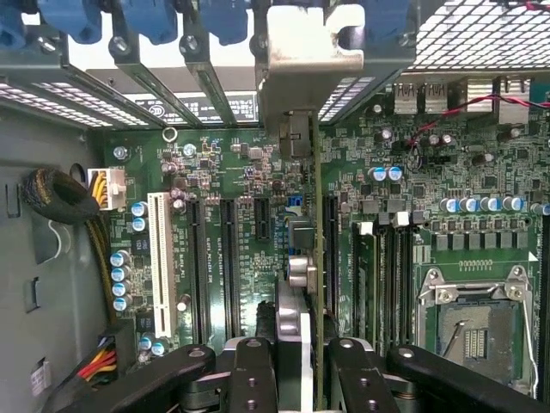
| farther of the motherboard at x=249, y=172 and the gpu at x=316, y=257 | motherboard |
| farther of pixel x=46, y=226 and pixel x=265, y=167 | pixel x=265, y=167 |
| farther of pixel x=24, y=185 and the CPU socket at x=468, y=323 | CPU socket at x=468, y=323 |
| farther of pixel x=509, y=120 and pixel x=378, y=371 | pixel x=509, y=120 |
